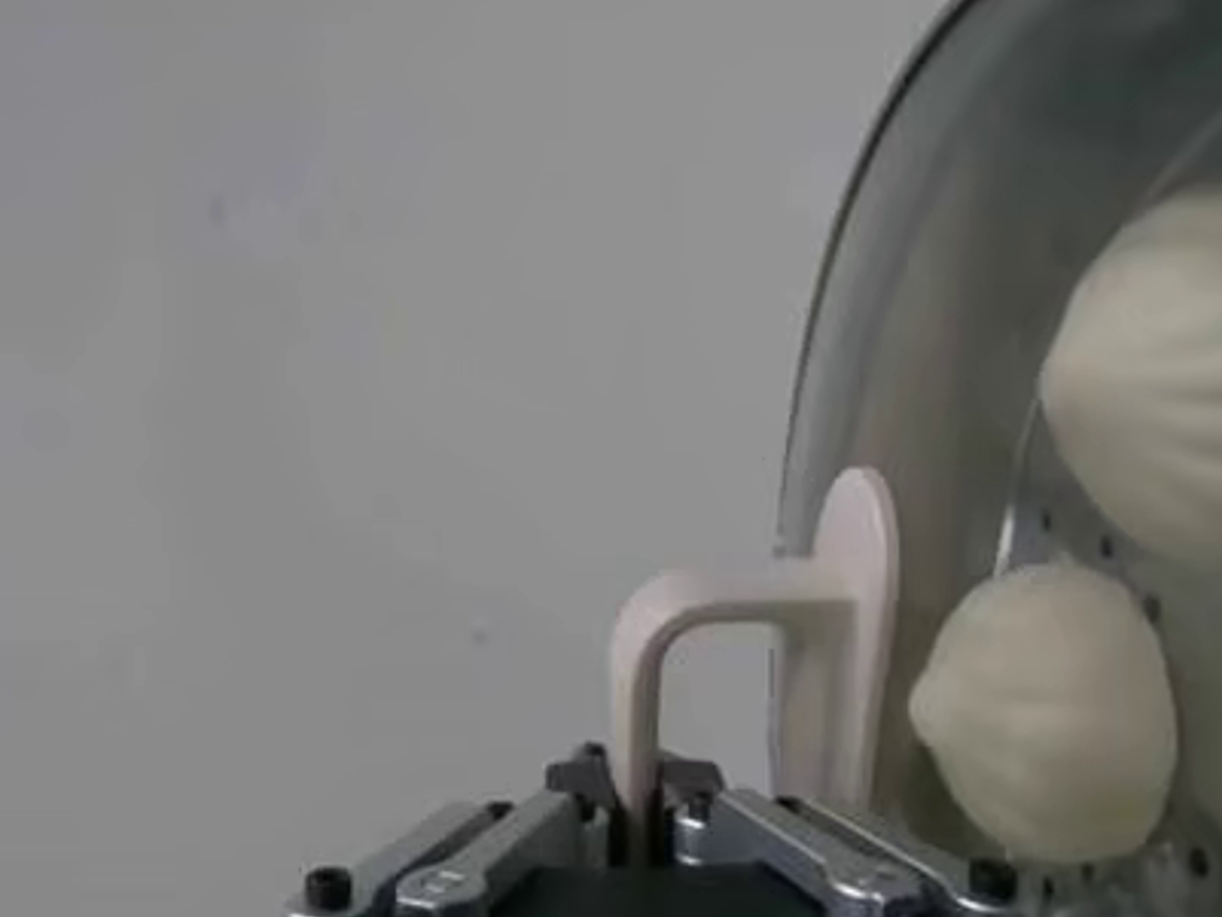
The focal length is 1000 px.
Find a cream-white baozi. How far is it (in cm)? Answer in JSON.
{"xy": [1043, 711], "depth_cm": 23.9}
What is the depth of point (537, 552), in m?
0.561
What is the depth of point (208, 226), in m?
0.515
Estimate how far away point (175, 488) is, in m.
0.538
